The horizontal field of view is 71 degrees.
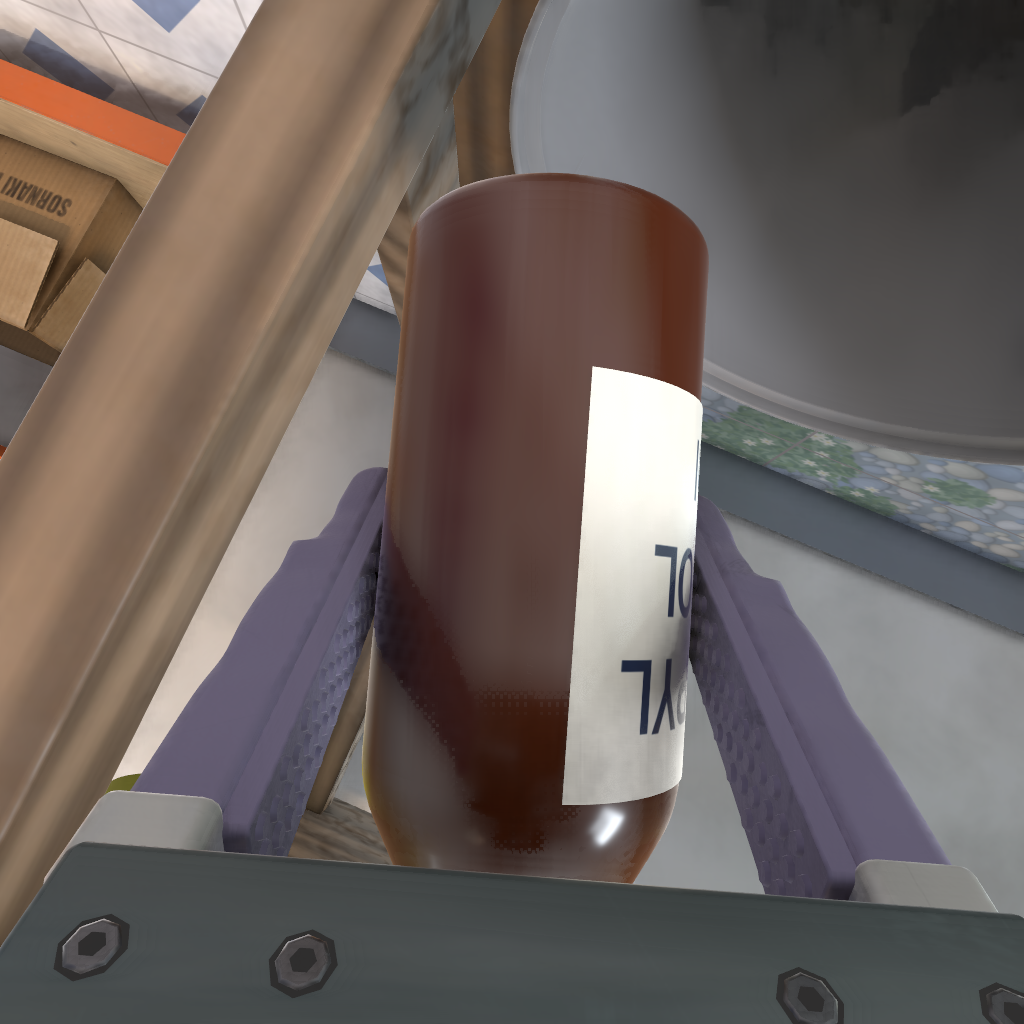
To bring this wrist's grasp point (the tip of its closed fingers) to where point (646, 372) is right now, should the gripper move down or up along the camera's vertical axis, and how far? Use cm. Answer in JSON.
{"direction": "up", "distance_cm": 2.3}

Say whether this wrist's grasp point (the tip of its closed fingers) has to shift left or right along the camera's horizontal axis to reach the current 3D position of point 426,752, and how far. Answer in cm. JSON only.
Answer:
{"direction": "left", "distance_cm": 1.8}

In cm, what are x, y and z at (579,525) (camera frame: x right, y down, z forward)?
(1.1, 0.2, 11.2)

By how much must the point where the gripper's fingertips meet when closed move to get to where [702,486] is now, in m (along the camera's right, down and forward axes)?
(0.289, -0.040, 0.938)

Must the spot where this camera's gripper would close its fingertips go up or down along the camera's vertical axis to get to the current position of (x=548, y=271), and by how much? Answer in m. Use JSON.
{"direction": "up", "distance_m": 0.039}

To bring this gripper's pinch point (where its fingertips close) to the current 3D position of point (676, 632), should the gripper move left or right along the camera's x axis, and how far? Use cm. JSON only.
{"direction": "right", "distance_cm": 2.3}

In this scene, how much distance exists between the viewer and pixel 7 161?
818 millimetres

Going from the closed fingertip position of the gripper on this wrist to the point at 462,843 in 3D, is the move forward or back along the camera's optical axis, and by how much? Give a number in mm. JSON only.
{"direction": "back", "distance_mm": 58}

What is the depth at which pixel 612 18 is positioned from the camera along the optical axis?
23.0 cm

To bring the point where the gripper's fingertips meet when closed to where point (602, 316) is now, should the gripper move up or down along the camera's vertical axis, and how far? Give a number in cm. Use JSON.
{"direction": "up", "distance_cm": 3.2}

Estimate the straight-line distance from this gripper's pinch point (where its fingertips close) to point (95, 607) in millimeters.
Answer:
152

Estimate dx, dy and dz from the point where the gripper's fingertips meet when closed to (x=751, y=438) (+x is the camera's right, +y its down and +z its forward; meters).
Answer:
(0.341, -0.106, 0.865)

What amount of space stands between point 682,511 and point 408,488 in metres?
0.05

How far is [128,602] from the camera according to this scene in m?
0.23

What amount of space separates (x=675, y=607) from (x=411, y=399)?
2.29 inches

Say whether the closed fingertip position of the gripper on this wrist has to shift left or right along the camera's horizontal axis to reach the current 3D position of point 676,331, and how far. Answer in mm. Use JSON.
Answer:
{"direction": "right", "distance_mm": 23}

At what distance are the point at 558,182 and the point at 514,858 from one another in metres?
0.11

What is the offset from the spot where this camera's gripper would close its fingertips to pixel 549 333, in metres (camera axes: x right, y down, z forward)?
(0.001, -0.029, -0.054)

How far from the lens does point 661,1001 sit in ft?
0.17

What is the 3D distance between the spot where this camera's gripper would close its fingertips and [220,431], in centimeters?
13.1
